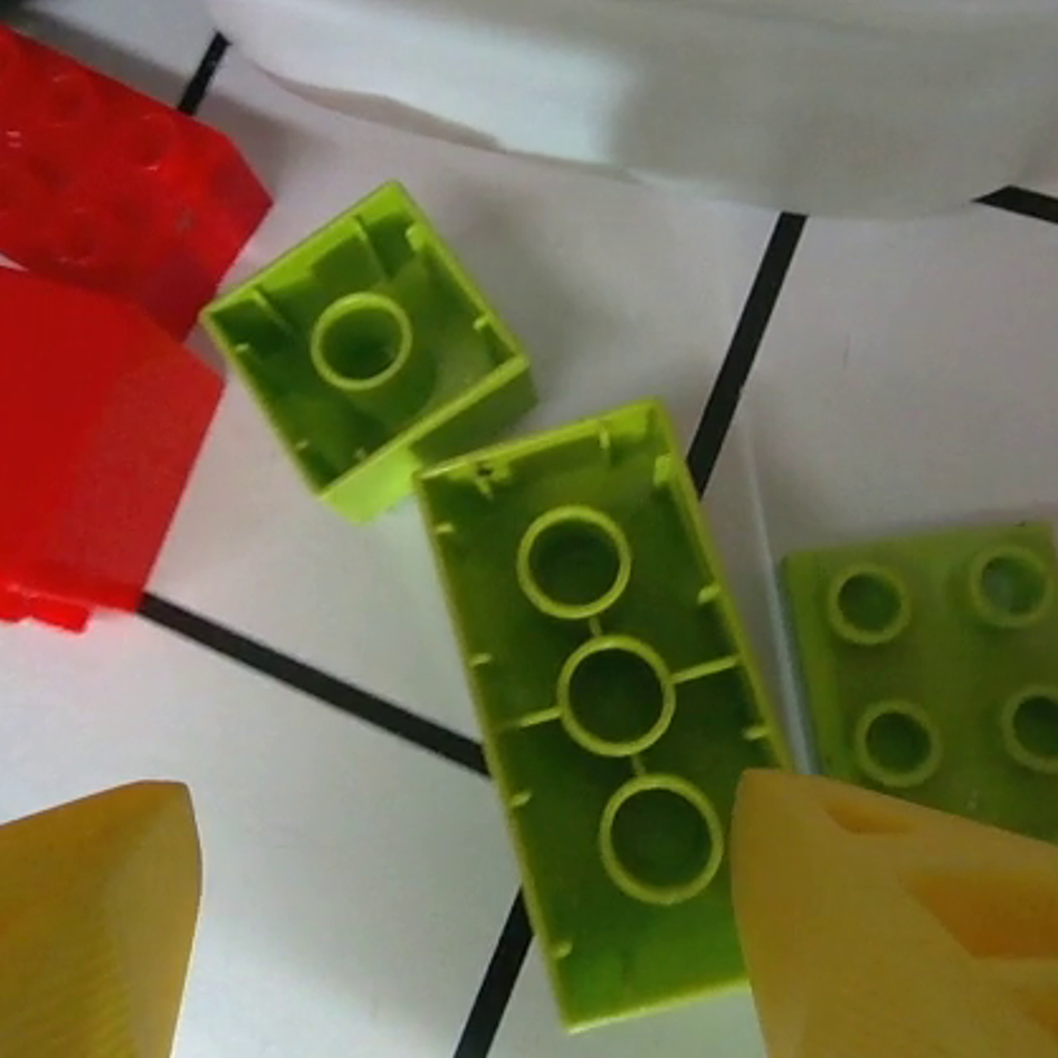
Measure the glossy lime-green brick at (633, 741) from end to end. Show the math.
True size ≈ 6.3 cm
Endpoints: (551, 435), (700, 992)
Apparent size = √((700 − 551)² + (992 − 435)²) = 577 px
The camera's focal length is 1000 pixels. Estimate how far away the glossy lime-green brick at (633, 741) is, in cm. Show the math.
Depth = focal length × true size ÷ apparent size = 1000 × 6.3 ÷ 577 = 10.9 cm
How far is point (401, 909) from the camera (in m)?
0.132
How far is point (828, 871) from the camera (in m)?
0.070
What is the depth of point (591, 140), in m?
0.133
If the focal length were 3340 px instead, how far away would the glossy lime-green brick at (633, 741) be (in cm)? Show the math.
Depth = focal length × true size ÷ apparent size = 3340 × 6.3 ÷ 577 = 36.5 cm
